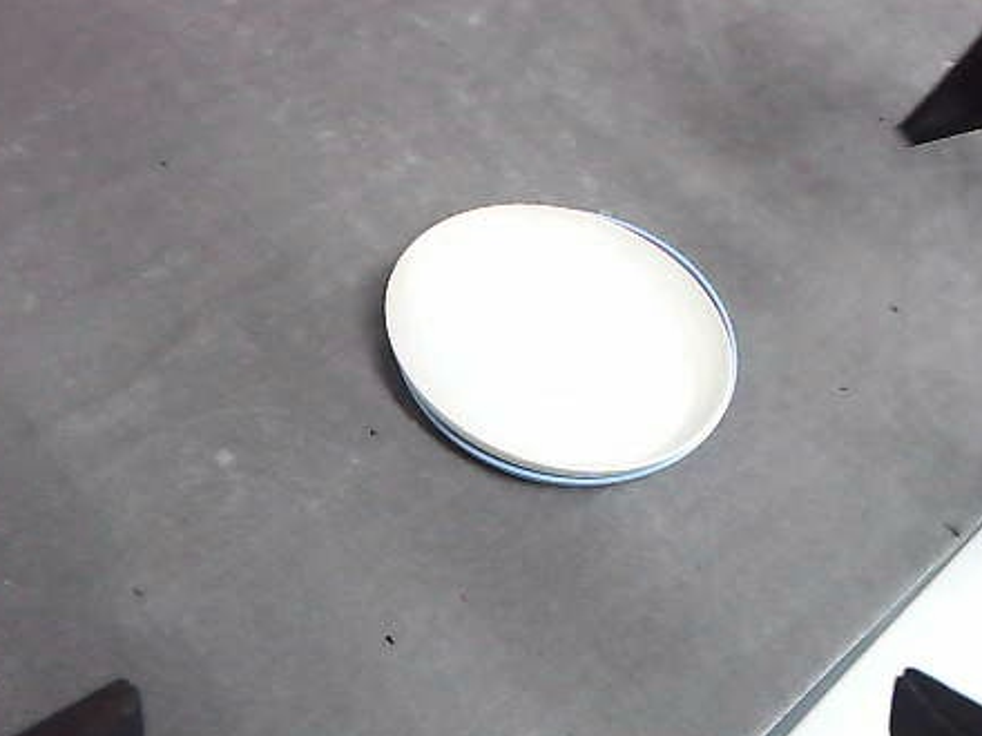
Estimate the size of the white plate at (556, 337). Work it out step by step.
Physical span ~ 20.2 cm
Edges: (385, 324), (737, 368)
Span in pixels = sqrt((737 - 385)**2 + (368 - 324)**2) = 355 px
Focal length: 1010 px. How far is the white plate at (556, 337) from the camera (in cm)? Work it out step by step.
Distance from the camera = focal length * physical span / span in pixels = 1010 * 20.2 / 355 = 57.5 cm
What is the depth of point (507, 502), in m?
0.54
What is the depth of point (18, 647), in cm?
47.4
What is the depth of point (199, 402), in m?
0.56
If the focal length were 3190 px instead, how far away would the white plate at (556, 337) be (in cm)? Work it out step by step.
Distance from the camera = focal length * physical span / span in pixels = 3190 * 20.2 / 355 = 181.5 cm
